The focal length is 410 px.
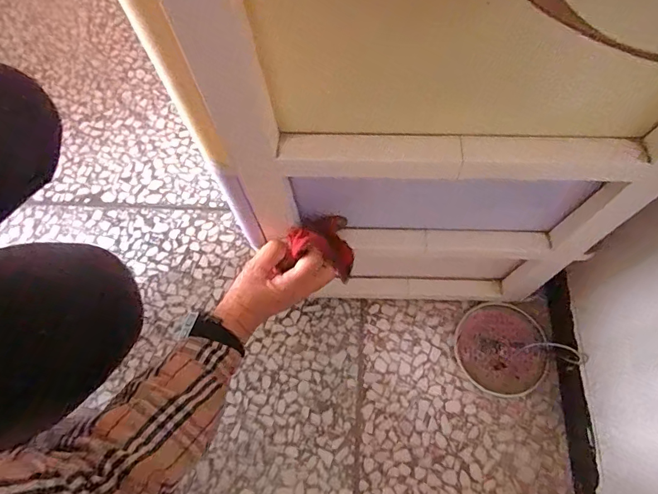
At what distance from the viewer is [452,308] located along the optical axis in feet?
2.169

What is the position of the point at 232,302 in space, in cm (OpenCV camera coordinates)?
(-10.1, 5.9, 44.3)

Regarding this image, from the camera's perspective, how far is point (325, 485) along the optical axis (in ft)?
1.883

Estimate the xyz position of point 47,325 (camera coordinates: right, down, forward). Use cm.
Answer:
(-26.1, 7.3, 40.4)

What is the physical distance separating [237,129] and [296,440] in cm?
46.0

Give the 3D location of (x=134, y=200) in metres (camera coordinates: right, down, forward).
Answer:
(-0.354, -0.085, 0.786)

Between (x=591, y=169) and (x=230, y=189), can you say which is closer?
(x=591, y=169)

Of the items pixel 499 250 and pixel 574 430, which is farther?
pixel 574 430

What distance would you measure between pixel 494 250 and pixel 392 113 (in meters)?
0.252

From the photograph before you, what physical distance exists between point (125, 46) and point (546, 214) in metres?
0.920

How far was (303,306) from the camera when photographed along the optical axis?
68.7 cm

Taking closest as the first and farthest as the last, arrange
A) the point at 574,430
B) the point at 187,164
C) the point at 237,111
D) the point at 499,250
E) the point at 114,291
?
the point at 237,111 < the point at 114,291 < the point at 499,250 < the point at 574,430 < the point at 187,164

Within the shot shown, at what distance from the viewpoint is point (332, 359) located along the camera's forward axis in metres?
0.649

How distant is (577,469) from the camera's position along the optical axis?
54.3 cm

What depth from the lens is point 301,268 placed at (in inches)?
17.48

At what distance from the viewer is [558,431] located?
0.566 metres

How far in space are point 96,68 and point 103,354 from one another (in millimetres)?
752

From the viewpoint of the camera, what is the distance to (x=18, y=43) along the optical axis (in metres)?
0.964

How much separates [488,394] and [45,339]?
556mm

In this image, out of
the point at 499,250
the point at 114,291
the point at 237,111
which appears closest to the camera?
the point at 237,111

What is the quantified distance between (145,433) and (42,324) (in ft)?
0.490

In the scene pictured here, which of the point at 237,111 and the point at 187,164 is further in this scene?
the point at 187,164

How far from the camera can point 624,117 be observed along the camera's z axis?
309 mm
